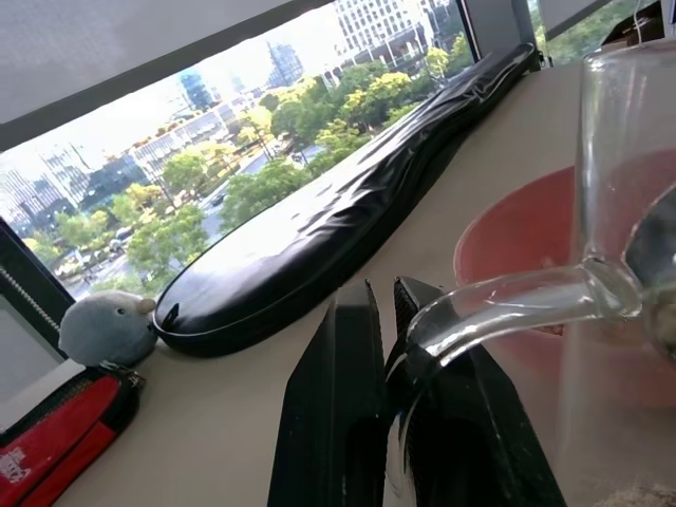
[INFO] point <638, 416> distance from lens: 5.2 inches.
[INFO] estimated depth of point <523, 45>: 23.2 inches.
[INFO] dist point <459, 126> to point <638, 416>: 14.6 inches.
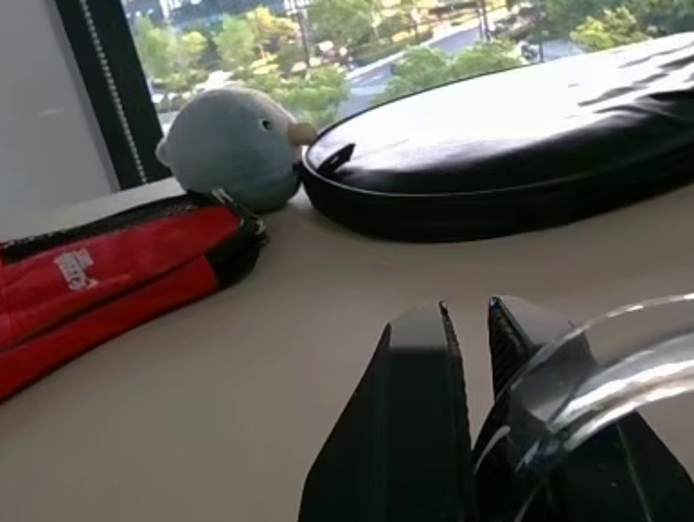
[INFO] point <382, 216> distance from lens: 12.5 inches.
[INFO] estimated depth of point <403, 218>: 12.2 inches.
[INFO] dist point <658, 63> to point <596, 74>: 1.4 inches.
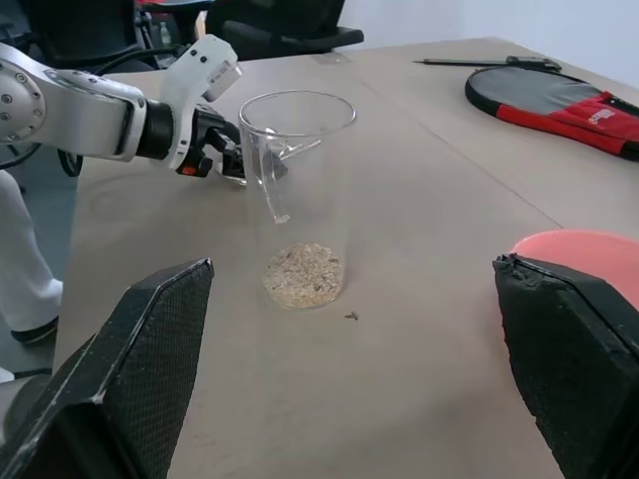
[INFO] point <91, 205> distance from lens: 14.0 inches.
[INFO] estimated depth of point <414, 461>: 7.4 inches.
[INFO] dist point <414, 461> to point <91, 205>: 13.0 inches.
